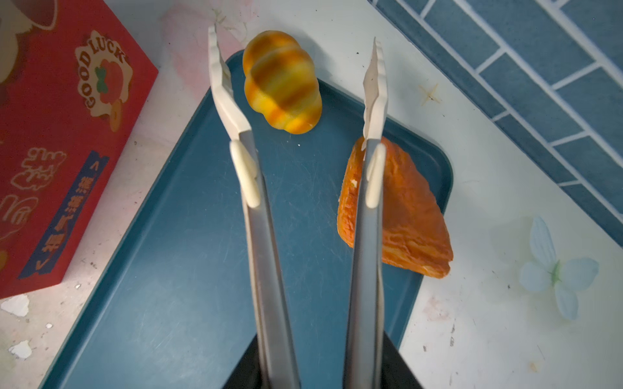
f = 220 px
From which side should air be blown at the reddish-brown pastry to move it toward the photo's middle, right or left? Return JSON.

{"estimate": "right"}

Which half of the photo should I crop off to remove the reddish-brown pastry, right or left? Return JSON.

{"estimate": "right"}

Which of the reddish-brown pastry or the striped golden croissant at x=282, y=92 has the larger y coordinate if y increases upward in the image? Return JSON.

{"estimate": "the striped golden croissant"}

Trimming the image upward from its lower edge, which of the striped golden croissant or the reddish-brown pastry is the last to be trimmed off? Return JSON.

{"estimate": "the striped golden croissant"}

